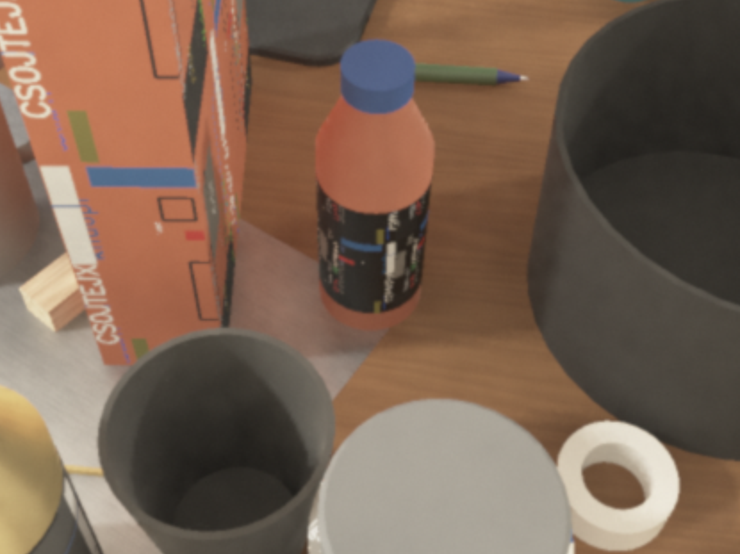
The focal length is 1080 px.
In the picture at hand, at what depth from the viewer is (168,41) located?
358 mm

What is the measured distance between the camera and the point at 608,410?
1.687 feet

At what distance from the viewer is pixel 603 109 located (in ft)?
1.83

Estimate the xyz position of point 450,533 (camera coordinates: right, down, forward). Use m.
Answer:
(0.025, 0.079, 0.336)

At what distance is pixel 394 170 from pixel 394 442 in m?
0.14

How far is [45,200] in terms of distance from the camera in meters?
0.58

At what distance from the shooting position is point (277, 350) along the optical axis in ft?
1.39

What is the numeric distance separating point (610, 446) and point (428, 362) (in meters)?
0.10

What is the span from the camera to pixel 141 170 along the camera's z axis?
0.41m

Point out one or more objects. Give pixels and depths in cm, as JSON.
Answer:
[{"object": "box", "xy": [118, 38], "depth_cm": 35.7}]

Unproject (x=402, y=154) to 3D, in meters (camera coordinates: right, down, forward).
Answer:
(0.013, -0.051, 0.447)

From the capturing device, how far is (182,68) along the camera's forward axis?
379 millimetres

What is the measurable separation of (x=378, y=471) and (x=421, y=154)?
158mm

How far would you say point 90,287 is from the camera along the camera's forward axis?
0.47 meters
